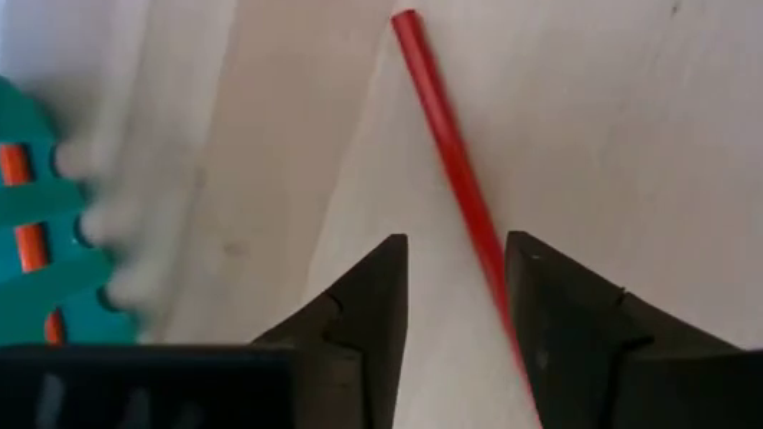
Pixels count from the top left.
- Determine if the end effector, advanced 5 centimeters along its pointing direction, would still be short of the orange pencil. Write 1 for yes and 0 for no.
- 1
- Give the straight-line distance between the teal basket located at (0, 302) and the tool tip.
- Around 12.4 centimeters.
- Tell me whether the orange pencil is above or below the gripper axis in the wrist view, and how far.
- Up: 0.6 centimeters.
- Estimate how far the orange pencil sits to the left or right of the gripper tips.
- Left: 15.1 centimeters.
